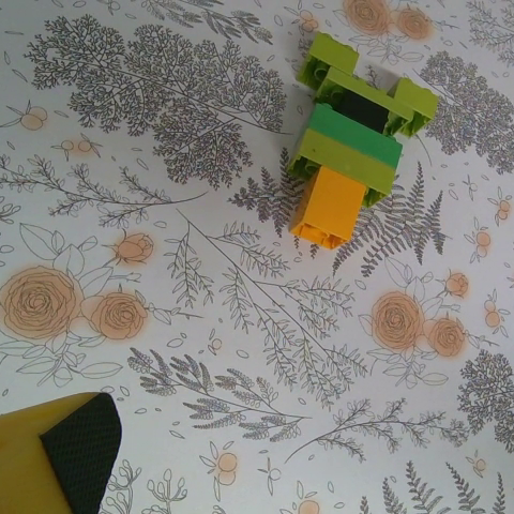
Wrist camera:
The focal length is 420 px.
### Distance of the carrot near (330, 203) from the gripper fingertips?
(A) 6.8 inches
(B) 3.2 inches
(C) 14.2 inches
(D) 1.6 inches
A

